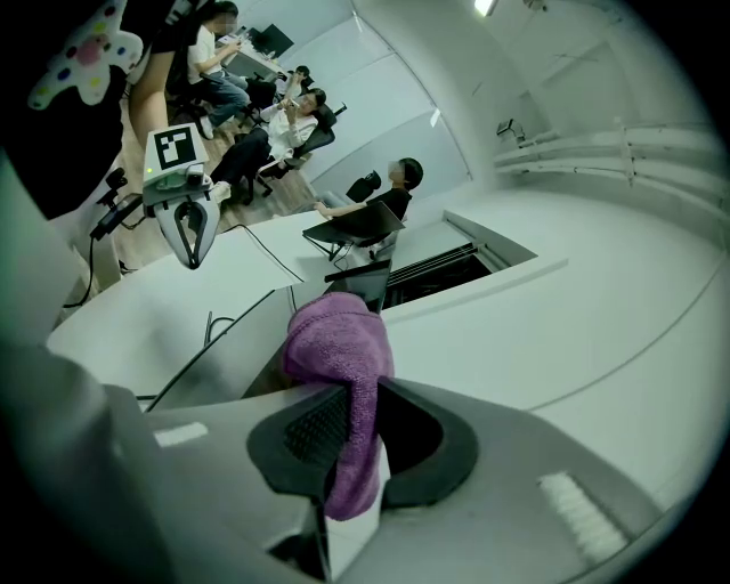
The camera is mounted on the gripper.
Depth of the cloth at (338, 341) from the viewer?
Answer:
0.11 m
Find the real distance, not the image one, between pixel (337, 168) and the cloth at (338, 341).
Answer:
3.24 m
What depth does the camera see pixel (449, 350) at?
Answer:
0.53 m
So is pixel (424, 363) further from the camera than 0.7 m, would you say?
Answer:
no
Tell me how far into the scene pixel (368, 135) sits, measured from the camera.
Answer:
2.16 m
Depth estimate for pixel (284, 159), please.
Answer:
1.22 m
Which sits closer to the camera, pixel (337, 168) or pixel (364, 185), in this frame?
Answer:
pixel (364, 185)
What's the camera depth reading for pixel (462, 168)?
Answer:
2.16 m
